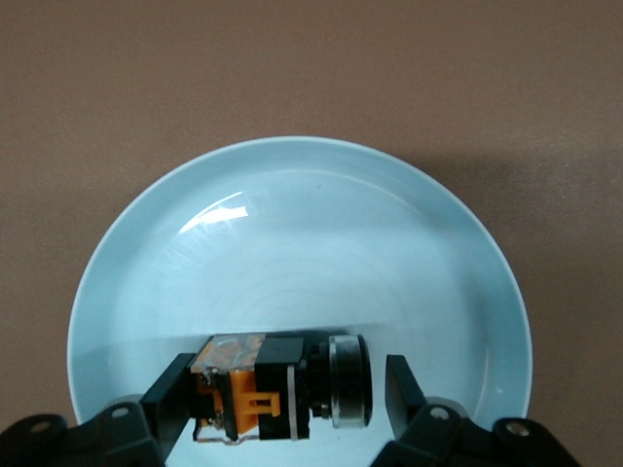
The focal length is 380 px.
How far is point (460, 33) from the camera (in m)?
0.15
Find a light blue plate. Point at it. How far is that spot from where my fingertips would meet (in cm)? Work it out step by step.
Where the fingertips would meet: pixel (290, 380), depth ≈ 16.4 cm
Light blue plate: pixel (274, 233), depth ≈ 15.6 cm
Forward = object depth - fingertip depth = 15.6 - 16.4 = -0.8 cm
Right of the fingertips ≈ -0.6 cm
Down from the fingertips ≈ -6.4 cm
Distance = √(forward² + right² + down²) = √((-0.8)² + (-0.6)² + (-6.4)²) = 6.5 cm
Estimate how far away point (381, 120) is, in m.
0.16
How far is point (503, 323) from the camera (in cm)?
15.0
